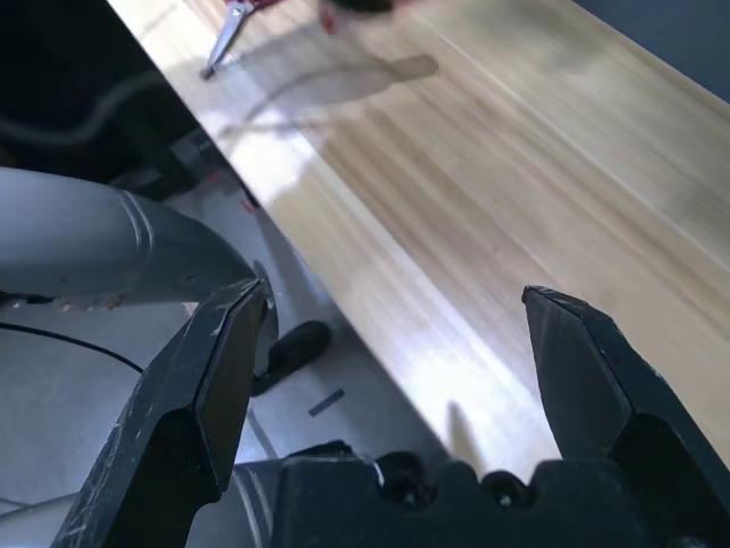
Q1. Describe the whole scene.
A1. A light wood-grain table runs diagonally across the view, with a metal-tipped tool and a blurry red and dark object near its top edge. The dark jaws of a gripper are open in the foreground. To the left are grey rounded tubular parts, a black cable and a grey floor.

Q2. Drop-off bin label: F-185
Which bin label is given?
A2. The drop-off bin label is F-185.

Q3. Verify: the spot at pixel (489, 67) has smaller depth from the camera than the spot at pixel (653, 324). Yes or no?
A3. no

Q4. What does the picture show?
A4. A black two-fingered gripper is held open over the edge of a light wooden table, with a grey floor below.

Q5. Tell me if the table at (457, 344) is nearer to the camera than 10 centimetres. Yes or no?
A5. no

